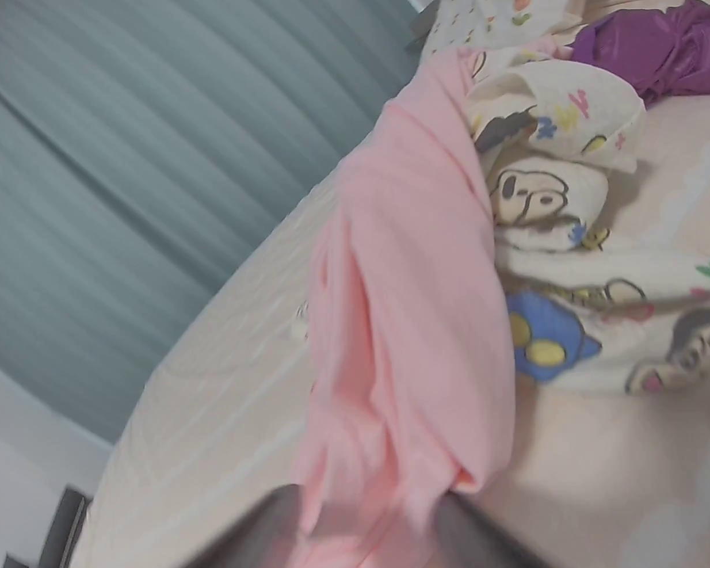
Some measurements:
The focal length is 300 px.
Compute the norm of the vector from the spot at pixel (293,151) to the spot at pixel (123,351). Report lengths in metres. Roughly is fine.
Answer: 1.5 m
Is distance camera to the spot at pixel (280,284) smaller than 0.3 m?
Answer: Nope
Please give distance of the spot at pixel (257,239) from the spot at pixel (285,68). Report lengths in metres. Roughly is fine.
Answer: 0.8 m
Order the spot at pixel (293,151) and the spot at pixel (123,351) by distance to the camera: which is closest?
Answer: The spot at pixel (293,151)
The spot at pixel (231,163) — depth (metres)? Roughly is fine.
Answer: 1.3 m
